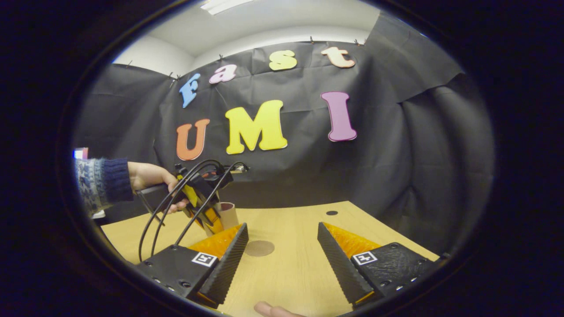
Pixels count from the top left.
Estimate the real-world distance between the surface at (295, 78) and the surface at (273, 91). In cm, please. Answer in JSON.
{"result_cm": 17.4}

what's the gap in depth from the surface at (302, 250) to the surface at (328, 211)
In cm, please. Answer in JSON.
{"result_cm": 27.3}

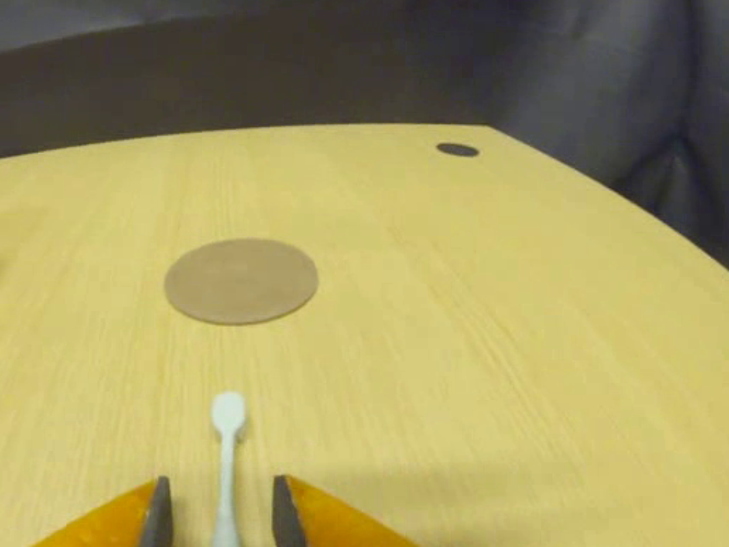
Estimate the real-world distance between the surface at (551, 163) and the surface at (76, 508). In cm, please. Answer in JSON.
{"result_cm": 65.7}

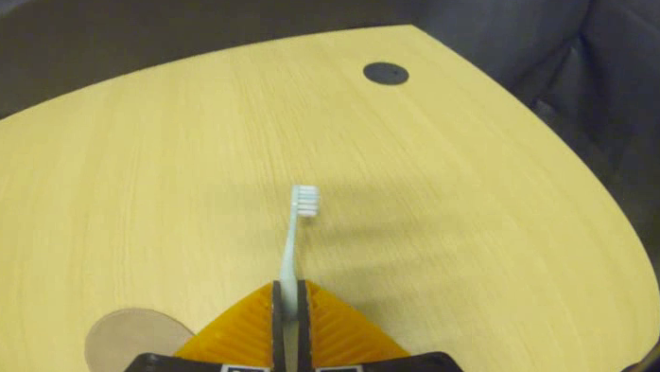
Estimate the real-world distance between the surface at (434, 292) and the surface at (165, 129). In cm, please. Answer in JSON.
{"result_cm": 31.6}

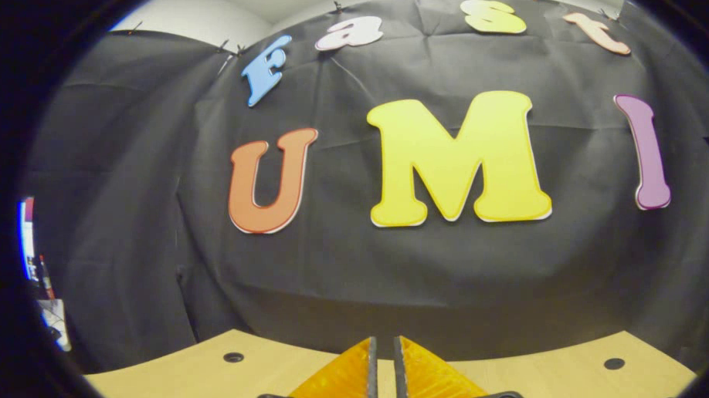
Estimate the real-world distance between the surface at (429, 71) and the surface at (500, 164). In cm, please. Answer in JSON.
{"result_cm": 32.6}

